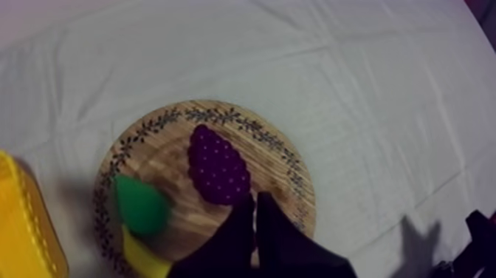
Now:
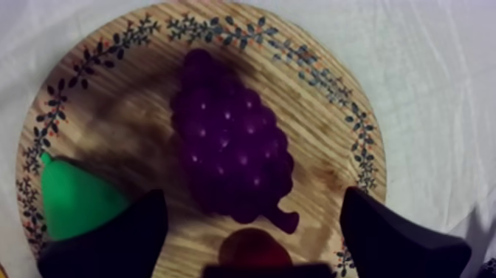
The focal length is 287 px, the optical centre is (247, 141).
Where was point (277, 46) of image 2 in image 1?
[240, 122]
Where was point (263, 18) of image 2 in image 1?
[232, 108]
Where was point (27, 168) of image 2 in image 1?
[103, 183]
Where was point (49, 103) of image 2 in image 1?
[120, 148]
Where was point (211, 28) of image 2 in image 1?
[207, 114]
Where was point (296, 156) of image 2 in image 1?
[255, 179]
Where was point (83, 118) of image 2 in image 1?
[140, 158]
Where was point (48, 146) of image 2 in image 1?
[118, 171]
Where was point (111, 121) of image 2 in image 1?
[156, 160]
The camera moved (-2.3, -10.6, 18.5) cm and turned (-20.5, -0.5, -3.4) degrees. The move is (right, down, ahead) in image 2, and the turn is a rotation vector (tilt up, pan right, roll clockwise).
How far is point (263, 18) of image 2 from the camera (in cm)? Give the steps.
In image 1: (232, 108)
Lens distortion: too large to triangulate
Estimated depth: about 20.1 cm
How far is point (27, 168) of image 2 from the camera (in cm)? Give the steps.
In image 1: (103, 183)
Lens distortion: too large to triangulate
Estimated depth: about 18.0 cm
